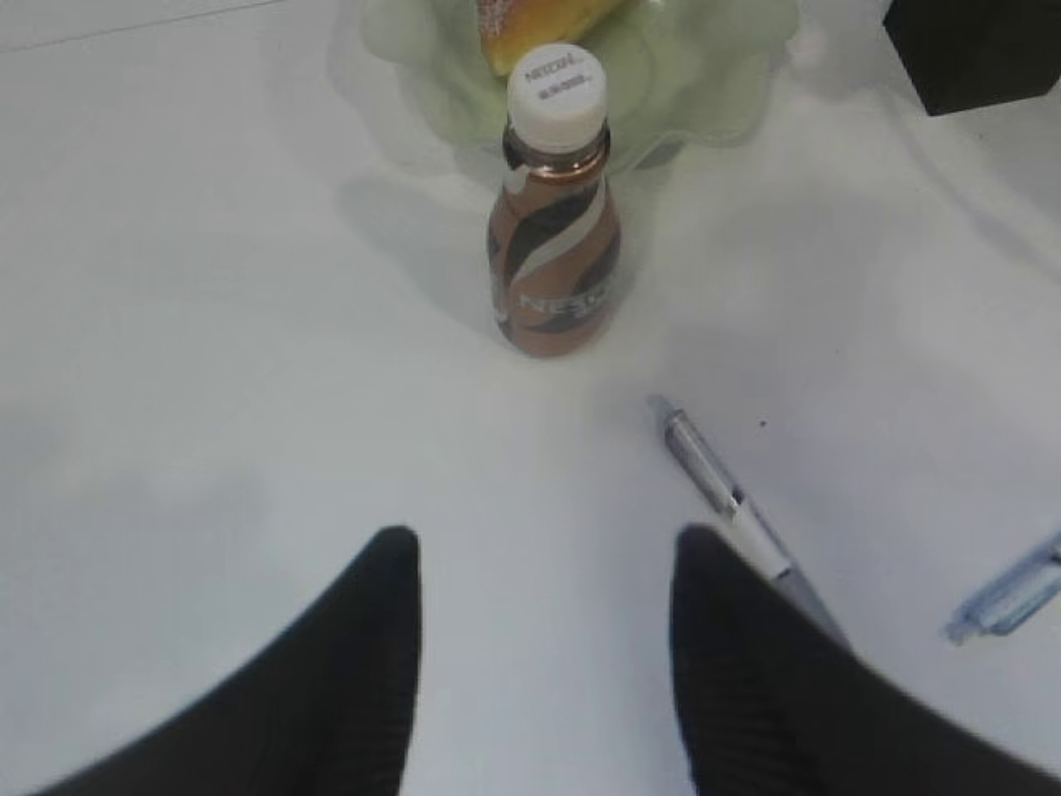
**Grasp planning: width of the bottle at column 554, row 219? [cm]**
4.3 cm

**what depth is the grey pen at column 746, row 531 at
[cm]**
36.1 cm

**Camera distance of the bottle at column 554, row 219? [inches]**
11.8 in

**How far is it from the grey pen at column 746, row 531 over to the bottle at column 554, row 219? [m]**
0.165 m

